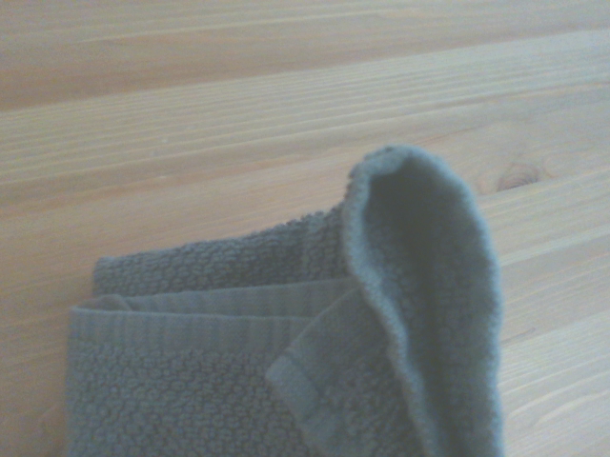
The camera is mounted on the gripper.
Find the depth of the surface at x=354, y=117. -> 357 mm.
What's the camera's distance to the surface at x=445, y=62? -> 390 mm.
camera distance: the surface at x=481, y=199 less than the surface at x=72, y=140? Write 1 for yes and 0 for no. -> 0
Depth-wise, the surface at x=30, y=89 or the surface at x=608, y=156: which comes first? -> The surface at x=30, y=89.
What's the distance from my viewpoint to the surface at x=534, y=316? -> 350 mm.
